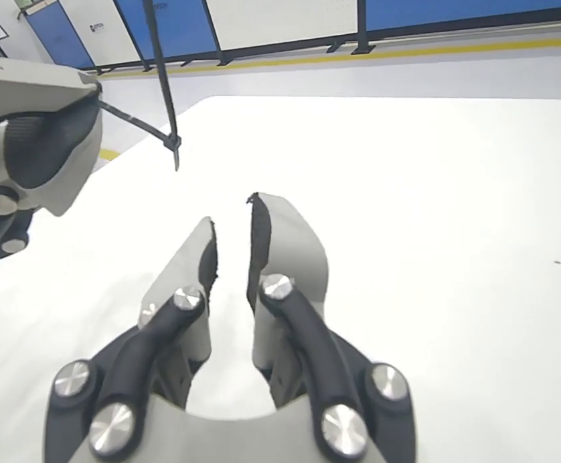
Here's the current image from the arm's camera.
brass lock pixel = not in the image
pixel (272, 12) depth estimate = 93.2 in
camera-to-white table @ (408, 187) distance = 11.7 in
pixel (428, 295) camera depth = 8.8 in
